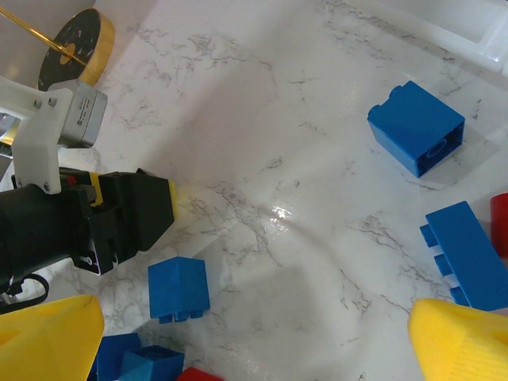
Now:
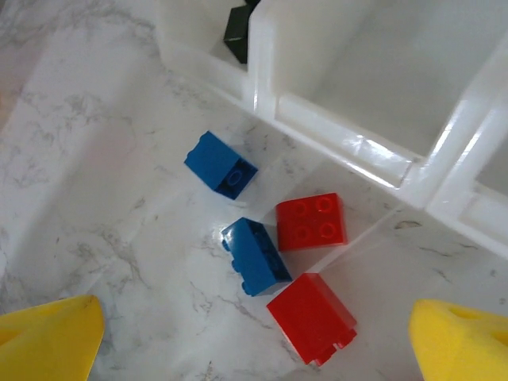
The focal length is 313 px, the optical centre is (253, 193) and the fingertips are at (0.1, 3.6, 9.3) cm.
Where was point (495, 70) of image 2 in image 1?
out of view
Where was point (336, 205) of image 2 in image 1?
out of view
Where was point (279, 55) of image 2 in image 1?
out of view
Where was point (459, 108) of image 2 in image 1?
out of view
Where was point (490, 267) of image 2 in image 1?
out of view
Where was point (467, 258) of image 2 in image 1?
out of view
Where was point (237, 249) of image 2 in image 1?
[454, 244]
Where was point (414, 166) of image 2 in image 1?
out of view
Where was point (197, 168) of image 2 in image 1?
[387, 128]
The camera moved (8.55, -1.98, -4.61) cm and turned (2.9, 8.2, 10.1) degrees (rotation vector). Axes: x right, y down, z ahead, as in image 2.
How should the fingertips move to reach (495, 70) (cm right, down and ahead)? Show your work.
In image 1: out of view, so can't triangulate
Depth by eye ≈ 11.8 cm
Right of the camera = (x − centre x) × depth / focal length = (495 − 253) × 11.8 / 313 = 9.1 cm
Down from the camera = (y − centre y) × depth / focal length = (70 − 193) × 11.8 / 313 = -4.6 cm
From the fingertips = (right, down, depth) − fingertips = (9.1, -4.6, 11.8) − (0.1, 3.6, 9.3) = (9.0, -8.2, 2.5) cm
Would the fingertips close on that exact spot? no
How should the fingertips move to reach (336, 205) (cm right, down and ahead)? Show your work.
In image 1: out of view, so can't triangulate
Depth by eye ≈ 19.3 cm
Right of the camera = (x − centre x) × depth / focal length = (336 − 253) × 19.3 / 313 = 5.1 cm
Down from the camera = (y − centre y) × depth / focal length = (205 − 193) × 19.3 / 313 = 0.7 cm
From the fingertips = (right, down, depth) − fingertips = (5.1, 0.7, 19.3) − (0.1, 3.6, 9.3) = (5.0, -2.9, 10.0) cm
Would the fingertips close on that exact spot? no
